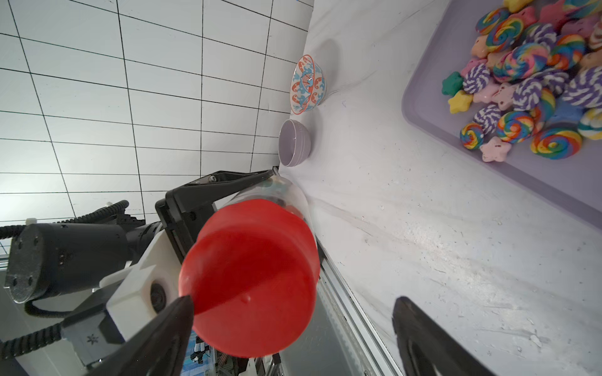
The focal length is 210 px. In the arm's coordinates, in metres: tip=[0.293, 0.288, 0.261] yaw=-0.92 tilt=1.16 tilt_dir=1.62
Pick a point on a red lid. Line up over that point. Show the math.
Red lid: pixel (249, 273)
Where the gripper would land: (293, 307)
Error right in the picture ≈ -0.002 m
Error up in the picture ≈ 0.017 m
Picture right, in the arm's axes = (cos(yaw), sin(yaw)) = (cos(-0.92), sin(-0.92)) = (0.606, -0.796)
Picture up, in the arm's axes = (-sin(yaw), cos(yaw)) = (0.796, 0.606)
Move = error right * picture right + error up * picture up = -0.002 * (0.606, -0.796) + 0.017 * (0.796, 0.606) = (0.012, 0.012) m
Target = tip + move = (0.293, 0.288) + (0.012, 0.012) = (0.305, 0.300) m
Length of the move = sqrt(0.012^2 + 0.012^2) = 0.017 m
Lined up before moving (within 0.02 m)? 0.017 < 0.02, so yes
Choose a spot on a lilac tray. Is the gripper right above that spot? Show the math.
Lilac tray: pixel (427, 114)
Where the gripper would land: (293, 307)
Error right in the picture ≈ -0.072 m (measured in the arm's xy plane; from this camera angle, the point appears right of the landing spot)
Error up in the picture ≈ 0.160 m
Picture right, in the arm's axes = (cos(yaw), sin(yaw)) = (cos(-0.92), sin(-0.92)) = (0.606, -0.796)
Picture up, in the arm's axes = (-sin(yaw), cos(yaw)) = (0.796, 0.606)
Move = error right * picture right + error up * picture up = -0.072 * (0.606, -0.796) + 0.160 * (0.796, 0.606) = (0.084, 0.154) m
Target = tip + move = (0.293, 0.288) + (0.084, 0.154) = (0.377, 0.442) m
Length of the move = sqrt(0.084^2 + 0.154^2) = 0.175 m
Lined up (within 0.02 m)? 0.175 >= 0.02, so no
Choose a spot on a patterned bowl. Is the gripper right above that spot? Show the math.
Patterned bowl: pixel (314, 81)
Where the gripper would land: (293, 307)
Error right in the picture ≈ -0.276 m (measured in the arm's xy plane; from this camera angle, the point appears right of the landing spot)
Error up in the picture ≈ 0.294 m
Picture right, in the arm's axes = (cos(yaw), sin(yaw)) = (cos(-0.92), sin(-0.92)) = (0.606, -0.796)
Picture up, in the arm's axes = (-sin(yaw), cos(yaw)) = (0.796, 0.606)
Move = error right * picture right + error up * picture up = -0.276 * (0.606, -0.796) + 0.294 * (0.796, 0.606) = (0.067, 0.398) m
Target = tip + move = (0.293, 0.288) + (0.067, 0.398) = (0.360, 0.686) m
Length of the move = sqrt(0.067^2 + 0.398^2) = 0.404 m
Lined up (within 0.02 m)? 0.404 >= 0.02, so no
